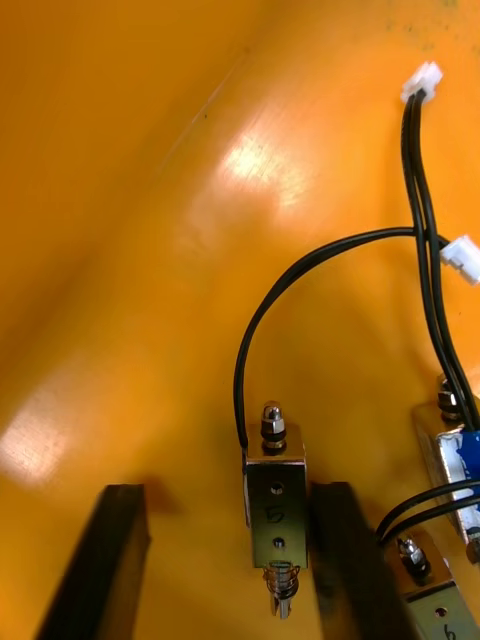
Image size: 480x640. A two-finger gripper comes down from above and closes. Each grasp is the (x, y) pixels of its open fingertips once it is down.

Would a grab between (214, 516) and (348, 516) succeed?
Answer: Yes

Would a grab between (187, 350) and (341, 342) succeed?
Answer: No

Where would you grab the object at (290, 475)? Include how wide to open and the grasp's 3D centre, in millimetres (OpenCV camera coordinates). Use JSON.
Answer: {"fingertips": [[204, 488], [349, 473]], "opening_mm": 38, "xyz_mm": [12, 44, 101]}

